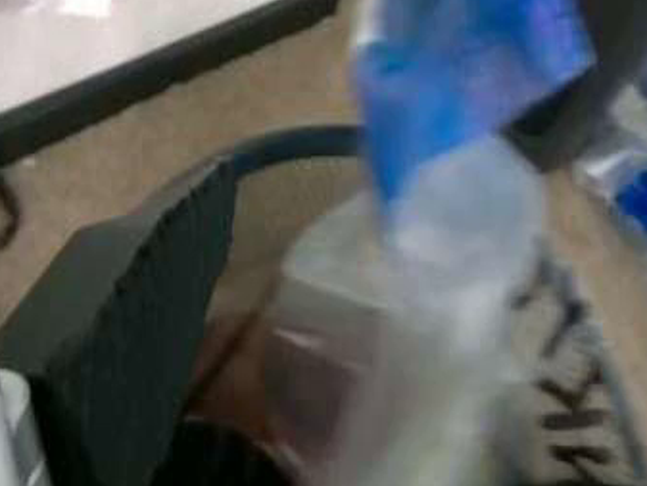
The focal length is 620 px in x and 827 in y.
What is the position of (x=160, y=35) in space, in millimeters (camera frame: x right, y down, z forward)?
(-154, -150, 616)

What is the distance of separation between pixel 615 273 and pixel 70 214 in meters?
0.640

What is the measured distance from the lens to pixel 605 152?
0.817 meters

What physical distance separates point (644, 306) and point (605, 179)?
0.447 ft

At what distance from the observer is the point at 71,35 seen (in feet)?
1.779

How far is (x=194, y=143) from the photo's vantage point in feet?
2.178

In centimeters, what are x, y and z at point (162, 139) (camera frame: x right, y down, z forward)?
(-15.9, -7.9, 65.2)

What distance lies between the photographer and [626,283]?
2.569ft

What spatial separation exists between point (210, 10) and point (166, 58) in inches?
2.22

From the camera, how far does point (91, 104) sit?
610mm

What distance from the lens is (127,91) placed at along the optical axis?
0.632 meters

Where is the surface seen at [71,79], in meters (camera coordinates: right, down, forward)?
(-0.219, -0.109, 0.581)

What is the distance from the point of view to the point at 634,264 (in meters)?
0.801

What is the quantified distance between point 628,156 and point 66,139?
2.229 ft

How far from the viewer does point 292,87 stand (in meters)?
0.738

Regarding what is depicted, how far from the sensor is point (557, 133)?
769 millimetres
